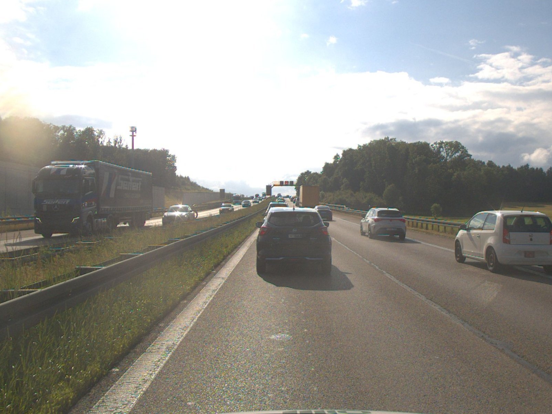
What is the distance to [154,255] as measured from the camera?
9.56 m

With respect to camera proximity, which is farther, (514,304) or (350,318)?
(514,304)

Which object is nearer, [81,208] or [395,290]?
[395,290]

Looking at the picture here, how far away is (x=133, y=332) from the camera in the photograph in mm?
6333

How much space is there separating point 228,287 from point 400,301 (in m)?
3.38

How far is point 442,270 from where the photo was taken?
13493 mm

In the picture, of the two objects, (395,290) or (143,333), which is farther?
(395,290)

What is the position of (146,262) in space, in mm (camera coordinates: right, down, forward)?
(-2142, 879, 9353)

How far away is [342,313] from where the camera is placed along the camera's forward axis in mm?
8071

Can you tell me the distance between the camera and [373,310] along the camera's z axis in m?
8.22

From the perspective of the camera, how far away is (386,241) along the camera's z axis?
24751 mm

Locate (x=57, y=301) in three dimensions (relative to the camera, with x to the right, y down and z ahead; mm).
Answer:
(-2195, 901, 5685)

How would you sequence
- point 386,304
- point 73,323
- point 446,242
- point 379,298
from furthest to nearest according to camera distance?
point 446,242, point 379,298, point 386,304, point 73,323

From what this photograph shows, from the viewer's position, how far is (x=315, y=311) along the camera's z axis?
8146 mm

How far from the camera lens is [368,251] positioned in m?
19.0

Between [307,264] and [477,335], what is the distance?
21.2 feet

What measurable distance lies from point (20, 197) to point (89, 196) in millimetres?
27934

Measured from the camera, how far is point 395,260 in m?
15.9

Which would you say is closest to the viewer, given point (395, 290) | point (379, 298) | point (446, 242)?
point (379, 298)

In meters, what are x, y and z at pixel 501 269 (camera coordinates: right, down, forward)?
(5.43, 1.43, 13.22)

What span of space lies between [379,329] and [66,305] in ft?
12.1

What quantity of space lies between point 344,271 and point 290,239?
178cm

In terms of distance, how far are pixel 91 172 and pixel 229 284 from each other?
73.5 ft
